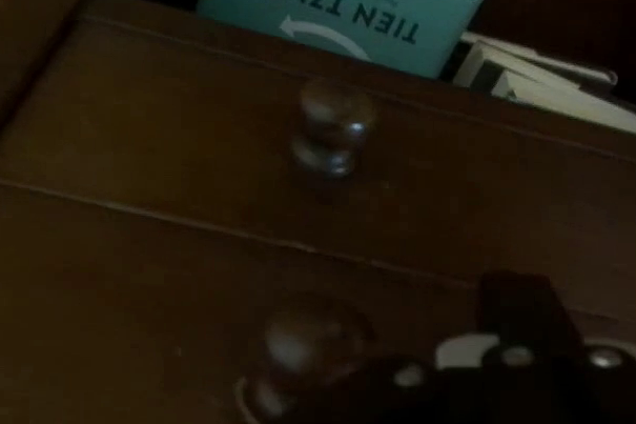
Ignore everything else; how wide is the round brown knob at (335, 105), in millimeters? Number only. 20
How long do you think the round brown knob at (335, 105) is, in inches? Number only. 1.1
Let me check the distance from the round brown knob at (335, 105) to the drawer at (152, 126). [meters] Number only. 0.058
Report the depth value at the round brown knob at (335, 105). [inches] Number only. 9.4
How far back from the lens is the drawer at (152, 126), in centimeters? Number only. 24.1
